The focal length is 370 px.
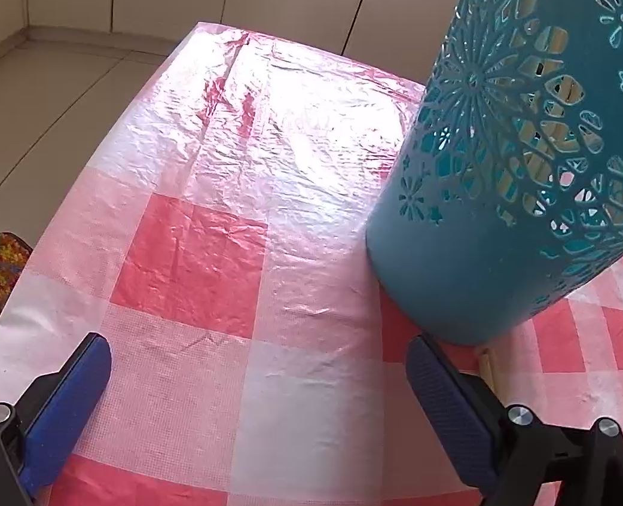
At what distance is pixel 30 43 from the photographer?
2.844 feet

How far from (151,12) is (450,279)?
116.0 cm

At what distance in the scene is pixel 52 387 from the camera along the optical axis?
0.072 metres

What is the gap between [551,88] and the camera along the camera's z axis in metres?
0.076

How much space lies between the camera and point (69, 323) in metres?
0.107

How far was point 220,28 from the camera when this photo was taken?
269 mm

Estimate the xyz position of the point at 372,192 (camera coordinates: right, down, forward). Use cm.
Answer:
(3.5, -3.4, 20.7)

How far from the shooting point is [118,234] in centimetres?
13.4

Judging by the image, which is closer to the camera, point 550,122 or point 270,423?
point 550,122

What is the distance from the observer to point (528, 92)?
0.270 ft

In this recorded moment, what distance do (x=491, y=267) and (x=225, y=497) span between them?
0.118 meters

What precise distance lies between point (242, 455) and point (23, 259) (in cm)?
51.1

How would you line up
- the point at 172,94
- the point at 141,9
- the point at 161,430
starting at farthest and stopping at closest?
the point at 141,9
the point at 172,94
the point at 161,430

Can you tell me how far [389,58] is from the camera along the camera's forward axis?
38.35 inches

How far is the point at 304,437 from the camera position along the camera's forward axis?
11.7 centimetres

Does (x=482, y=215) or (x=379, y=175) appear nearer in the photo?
(x=482, y=215)

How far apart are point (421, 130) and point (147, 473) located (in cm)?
15.4

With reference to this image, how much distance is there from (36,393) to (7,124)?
987 mm

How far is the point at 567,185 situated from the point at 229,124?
0.173 metres

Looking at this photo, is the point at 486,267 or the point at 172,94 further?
the point at 172,94

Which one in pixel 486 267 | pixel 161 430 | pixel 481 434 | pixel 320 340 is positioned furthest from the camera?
pixel 320 340

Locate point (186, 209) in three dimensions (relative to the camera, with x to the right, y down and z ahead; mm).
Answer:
(-55, -19, 154)

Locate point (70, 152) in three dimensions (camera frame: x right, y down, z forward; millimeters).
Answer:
(-544, -228, 687)
